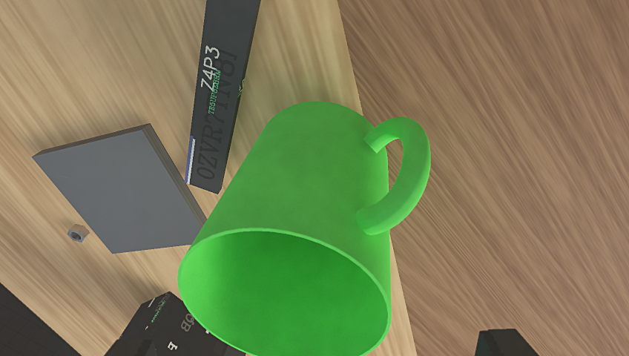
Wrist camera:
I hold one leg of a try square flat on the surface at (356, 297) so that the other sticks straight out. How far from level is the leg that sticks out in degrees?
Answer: 0
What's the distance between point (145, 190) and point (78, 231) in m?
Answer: 0.091
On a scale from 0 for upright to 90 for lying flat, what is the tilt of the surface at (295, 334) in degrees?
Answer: 0
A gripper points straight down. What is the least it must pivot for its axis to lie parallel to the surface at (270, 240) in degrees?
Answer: 0
